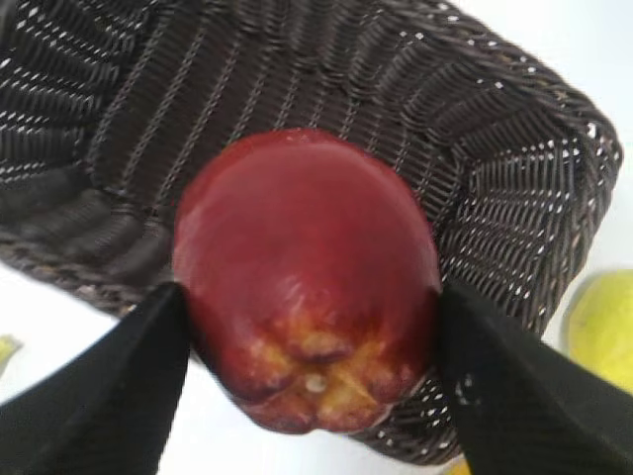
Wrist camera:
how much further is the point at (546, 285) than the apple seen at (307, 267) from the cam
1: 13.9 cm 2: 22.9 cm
1
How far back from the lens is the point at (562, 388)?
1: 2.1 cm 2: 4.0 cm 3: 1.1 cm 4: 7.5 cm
4
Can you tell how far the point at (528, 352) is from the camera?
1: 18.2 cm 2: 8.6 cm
2
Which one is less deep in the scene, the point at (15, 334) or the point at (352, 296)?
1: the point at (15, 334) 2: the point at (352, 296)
2
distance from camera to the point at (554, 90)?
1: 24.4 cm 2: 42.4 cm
1
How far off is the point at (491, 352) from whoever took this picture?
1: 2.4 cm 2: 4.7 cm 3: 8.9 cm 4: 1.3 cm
3
